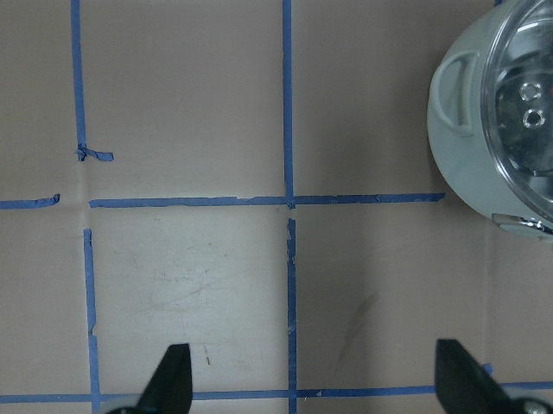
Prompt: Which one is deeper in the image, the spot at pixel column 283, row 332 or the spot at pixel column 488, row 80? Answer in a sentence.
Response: Of the spot at pixel column 488, row 80 and the spot at pixel column 283, row 332, the more remote from the camera is the spot at pixel column 283, row 332.

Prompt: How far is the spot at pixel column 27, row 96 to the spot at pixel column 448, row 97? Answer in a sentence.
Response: Measured point to point, the spot at pixel column 27, row 96 and the spot at pixel column 448, row 97 are 17.9 inches apart.

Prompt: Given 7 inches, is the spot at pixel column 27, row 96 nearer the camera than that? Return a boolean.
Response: False

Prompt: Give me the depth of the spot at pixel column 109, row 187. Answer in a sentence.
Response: Seen from the camera, the spot at pixel column 109, row 187 lies at a depth of 18.4 inches.

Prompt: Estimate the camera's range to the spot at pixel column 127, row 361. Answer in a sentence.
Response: Along the camera's viewing axis, the spot at pixel column 127, row 361 is 19.1 inches out.

